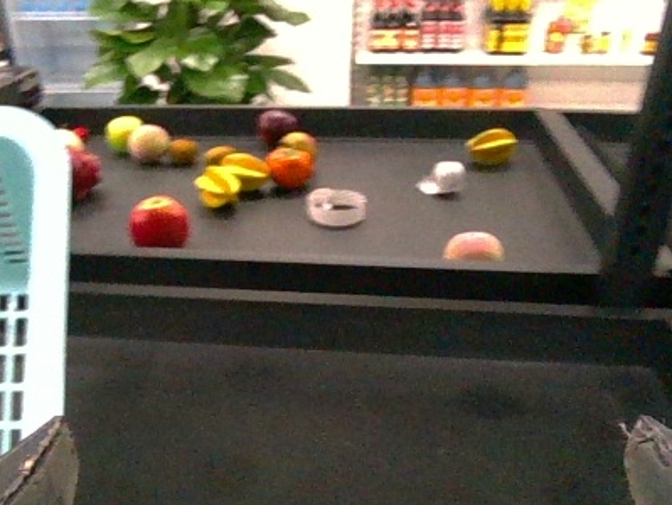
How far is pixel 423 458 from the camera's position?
0.69 meters

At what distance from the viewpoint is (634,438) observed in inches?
4.00

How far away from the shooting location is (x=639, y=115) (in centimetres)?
74.0

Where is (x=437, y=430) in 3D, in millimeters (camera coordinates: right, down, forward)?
(108, 192, 727)

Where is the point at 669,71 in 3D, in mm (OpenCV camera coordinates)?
(326, -177, 692)

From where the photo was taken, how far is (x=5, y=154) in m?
0.36

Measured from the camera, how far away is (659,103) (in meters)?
0.71

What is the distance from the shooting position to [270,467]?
0.67 meters

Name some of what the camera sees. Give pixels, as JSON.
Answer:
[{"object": "dark table", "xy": [383, 460]}, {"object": "potted plant", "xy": [189, 7]}]

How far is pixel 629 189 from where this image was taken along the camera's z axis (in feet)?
2.50

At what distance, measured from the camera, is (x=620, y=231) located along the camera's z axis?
2.570 ft
